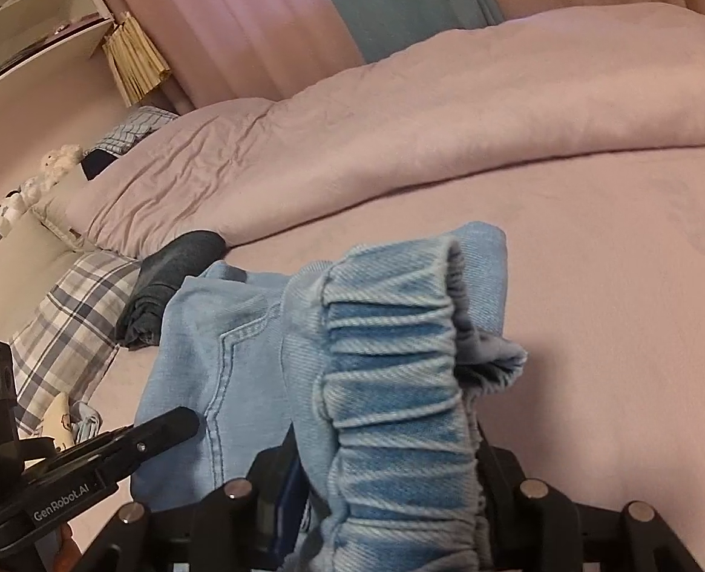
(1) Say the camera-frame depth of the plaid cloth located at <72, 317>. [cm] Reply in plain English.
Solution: The range from the camera to the plaid cloth located at <72, 317> is 66.0 cm.
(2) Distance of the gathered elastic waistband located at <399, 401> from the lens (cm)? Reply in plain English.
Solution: The distance between the lens and the gathered elastic waistband located at <399, 401> is 7.3 cm.
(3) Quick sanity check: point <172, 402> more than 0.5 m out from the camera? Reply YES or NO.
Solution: NO.
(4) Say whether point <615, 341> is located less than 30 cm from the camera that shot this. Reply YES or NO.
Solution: YES.
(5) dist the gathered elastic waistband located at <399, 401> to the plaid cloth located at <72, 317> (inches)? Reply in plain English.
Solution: The vector from the gathered elastic waistband located at <399, 401> to the plaid cloth located at <72, 317> has a length of 34.1 in.
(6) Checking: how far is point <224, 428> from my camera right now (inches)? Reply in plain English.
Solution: Point <224, 428> lies at roughly 6.8 in from the camera.
